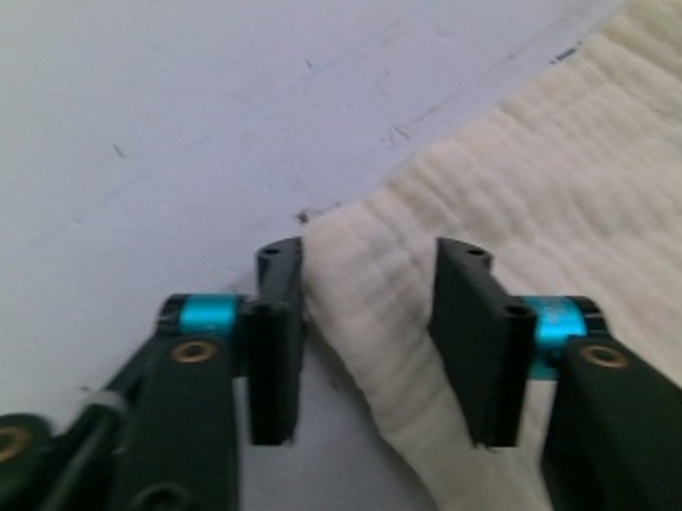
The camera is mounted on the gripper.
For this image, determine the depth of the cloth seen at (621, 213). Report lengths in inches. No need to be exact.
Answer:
5in
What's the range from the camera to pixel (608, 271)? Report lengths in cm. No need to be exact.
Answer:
12cm
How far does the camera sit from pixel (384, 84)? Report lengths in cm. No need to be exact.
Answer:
15cm
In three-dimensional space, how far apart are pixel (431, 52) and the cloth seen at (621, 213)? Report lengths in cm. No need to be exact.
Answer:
8cm
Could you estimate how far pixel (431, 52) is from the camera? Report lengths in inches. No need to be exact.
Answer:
6in
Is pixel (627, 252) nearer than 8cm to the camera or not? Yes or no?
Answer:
No
